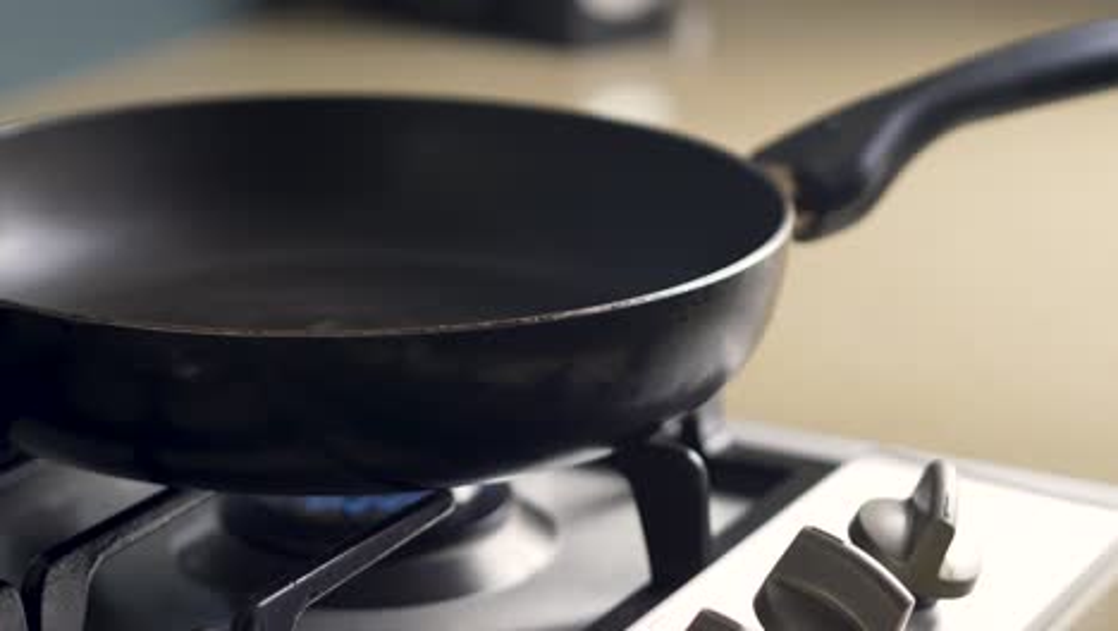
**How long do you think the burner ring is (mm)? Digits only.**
113

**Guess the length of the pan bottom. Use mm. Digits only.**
197

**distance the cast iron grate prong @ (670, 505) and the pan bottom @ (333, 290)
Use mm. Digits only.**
201

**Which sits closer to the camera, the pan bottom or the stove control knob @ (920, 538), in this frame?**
stove control knob

